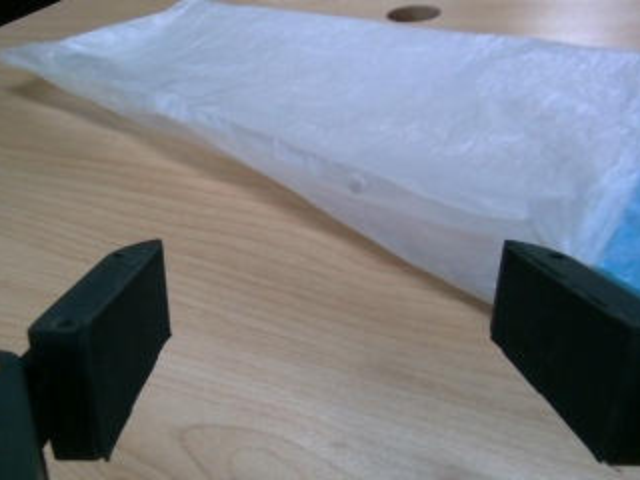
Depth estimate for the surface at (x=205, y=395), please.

Maybe 15.1 cm.

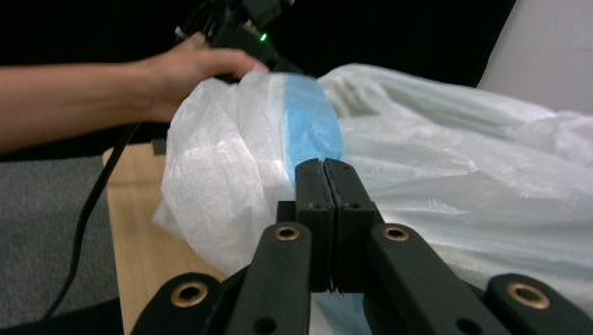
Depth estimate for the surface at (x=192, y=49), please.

Maybe 27.8 cm.

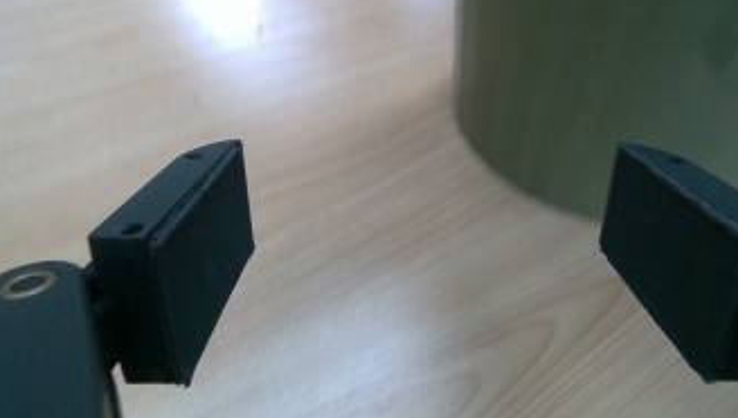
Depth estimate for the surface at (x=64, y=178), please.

Maybe 24.9 cm.

